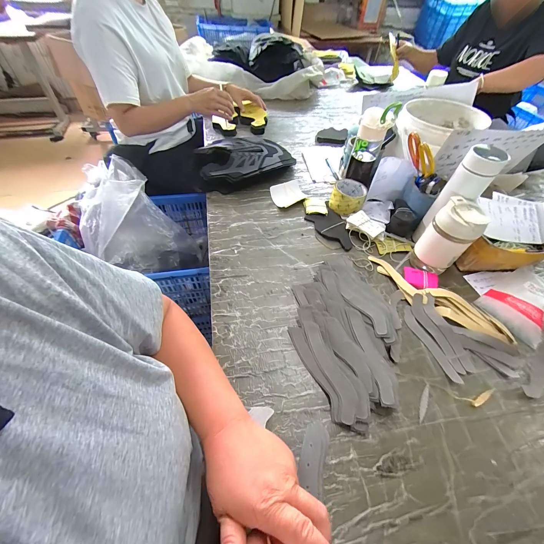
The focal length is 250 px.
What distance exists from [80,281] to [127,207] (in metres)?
0.74

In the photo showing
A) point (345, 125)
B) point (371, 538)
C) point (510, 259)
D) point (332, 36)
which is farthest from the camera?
point (332, 36)

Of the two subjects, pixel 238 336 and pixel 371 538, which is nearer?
pixel 371 538

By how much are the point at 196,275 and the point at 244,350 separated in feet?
1.38

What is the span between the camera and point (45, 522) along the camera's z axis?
0.15m

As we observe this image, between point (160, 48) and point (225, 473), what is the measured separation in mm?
1397

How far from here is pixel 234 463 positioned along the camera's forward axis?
240mm

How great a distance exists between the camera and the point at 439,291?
505mm

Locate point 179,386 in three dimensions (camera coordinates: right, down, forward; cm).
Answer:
(-11.1, 13.7, 29.7)

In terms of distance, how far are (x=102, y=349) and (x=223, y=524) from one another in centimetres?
18.3

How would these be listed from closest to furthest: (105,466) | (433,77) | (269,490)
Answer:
(105,466)
(269,490)
(433,77)

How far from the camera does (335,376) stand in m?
0.39

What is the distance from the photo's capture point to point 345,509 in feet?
1.03

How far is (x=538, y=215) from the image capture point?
1.822ft

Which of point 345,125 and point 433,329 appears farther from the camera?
point 345,125

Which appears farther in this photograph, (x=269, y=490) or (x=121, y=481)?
(x=269, y=490)

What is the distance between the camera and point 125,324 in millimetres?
266

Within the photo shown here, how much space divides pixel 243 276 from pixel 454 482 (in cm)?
45.7

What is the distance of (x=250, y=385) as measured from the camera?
0.40m

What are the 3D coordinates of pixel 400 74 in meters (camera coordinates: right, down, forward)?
(0.623, -0.958, 1.202)

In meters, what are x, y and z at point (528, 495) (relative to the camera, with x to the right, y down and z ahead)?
(0.343, 0.299, 0.332)

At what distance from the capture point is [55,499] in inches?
6.34

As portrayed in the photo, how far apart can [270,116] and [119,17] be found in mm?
593
